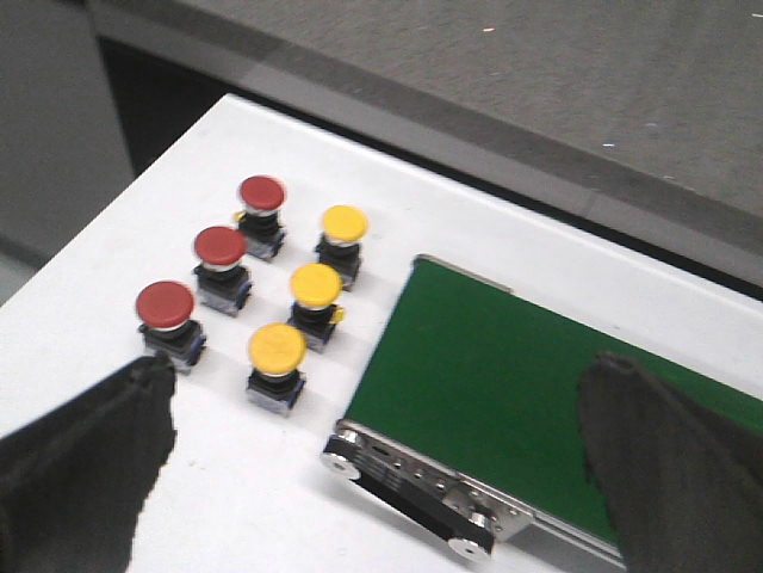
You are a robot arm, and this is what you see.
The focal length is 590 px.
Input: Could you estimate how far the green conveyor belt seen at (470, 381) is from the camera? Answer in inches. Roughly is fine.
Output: The depth is 16 in.
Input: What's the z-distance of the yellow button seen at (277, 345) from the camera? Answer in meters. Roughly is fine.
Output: 0.40 m, roughly.
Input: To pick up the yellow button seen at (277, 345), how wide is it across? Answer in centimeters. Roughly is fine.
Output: 4 cm wide.
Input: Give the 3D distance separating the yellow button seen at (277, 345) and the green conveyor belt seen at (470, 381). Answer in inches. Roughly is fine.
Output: Just about 5 in.
